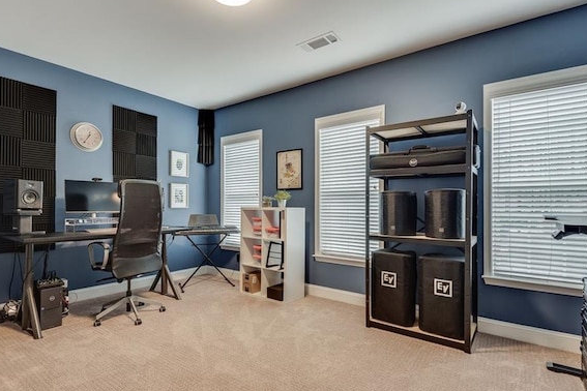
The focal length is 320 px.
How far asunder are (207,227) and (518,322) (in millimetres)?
3556

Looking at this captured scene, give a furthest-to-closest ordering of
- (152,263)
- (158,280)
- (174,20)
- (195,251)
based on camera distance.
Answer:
(195,251) → (158,280) → (152,263) → (174,20)

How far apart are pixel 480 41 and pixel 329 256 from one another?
2.60 meters

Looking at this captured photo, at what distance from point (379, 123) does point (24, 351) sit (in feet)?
12.3

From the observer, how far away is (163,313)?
3.23 meters

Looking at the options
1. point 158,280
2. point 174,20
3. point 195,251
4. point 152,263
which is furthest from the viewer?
point 195,251

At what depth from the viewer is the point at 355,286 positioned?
3.66m

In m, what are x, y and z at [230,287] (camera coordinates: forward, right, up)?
(4.35, -0.86, -1.25)

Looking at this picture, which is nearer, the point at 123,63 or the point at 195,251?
the point at 123,63

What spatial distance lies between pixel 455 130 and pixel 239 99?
298cm

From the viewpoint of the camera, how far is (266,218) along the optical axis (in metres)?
4.03

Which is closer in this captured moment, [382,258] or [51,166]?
[382,258]

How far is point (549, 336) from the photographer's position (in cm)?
259

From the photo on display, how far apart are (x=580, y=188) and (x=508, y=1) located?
1.52 metres

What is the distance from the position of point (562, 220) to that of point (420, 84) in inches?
74.1

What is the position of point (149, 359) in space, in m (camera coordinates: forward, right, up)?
(2.29, -1.04, -1.19)

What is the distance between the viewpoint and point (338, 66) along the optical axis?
3.66 m

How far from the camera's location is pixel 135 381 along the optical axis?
201 cm

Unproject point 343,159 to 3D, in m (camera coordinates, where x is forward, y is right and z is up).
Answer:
(3.82, 0.58, 0.42)

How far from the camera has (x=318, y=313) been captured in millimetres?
3317

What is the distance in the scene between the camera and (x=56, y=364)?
219 cm

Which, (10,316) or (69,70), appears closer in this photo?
(10,316)

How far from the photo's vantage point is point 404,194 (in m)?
2.86
